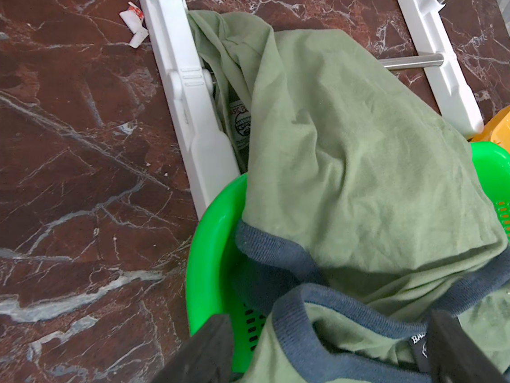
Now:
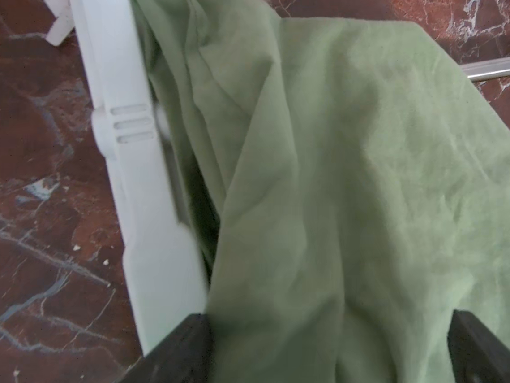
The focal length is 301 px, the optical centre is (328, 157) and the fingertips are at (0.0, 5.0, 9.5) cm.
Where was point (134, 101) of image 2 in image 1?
[192, 66]
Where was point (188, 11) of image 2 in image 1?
[219, 22]
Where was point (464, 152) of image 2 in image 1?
[373, 84]
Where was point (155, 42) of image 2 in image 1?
[202, 36]
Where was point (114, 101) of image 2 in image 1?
[182, 65]
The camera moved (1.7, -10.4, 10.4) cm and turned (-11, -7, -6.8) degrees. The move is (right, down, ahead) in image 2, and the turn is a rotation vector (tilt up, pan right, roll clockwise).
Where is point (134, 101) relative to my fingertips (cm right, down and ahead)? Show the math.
Same point in image 1: (192, 66)
Lens distortion: small, but non-square pixels can throw off triangulation
Depth by eye: about 13.4 cm
Right of the camera = (x - centre x) * depth / focal length = (134 - 328) * 13.4 / 301 = -8.6 cm
Down from the camera = (y - centre y) * depth / focal length = (101 - 157) * 13.4 / 301 = -2.5 cm
From the fingertips = (right, down, depth) - fingertips = (-8.6, -2.5, 13.4) - (0.0, 5.0, 9.5) = (-8.6, -7.5, 3.9) cm
Would closing now pinch that exact spot? no
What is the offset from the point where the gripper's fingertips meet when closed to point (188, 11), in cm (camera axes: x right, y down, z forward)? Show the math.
Same point in image 1: (219, 22)
Lens distortion: small
Corrected for the turn = (219, 22) rotated by (11, 7, 6.8) degrees = (270, -60)
Shift in x = 270 - 188 = 82 px
Pixels from centre = 270 - 328 = -58 px
Depth = (focal length * move right - pixels from centre * move ahead) / shift = (301 * 1.7 - (-58) * 10.4) / 82 = (511.7 - (-603.2)) / 82 = 1114.9 / 82 = 13.6 cm
Right of the camera: about -6.4 cm
Down from the camera: about -6.2 cm
From the fingertips = (right, down, depth) - fingertips = (-6.4, -6.2, 13.6) - (0.0, 5.0, 9.5) = (-6.4, -11.2, 4.1) cm
Would closing now pinch that exact spot? no
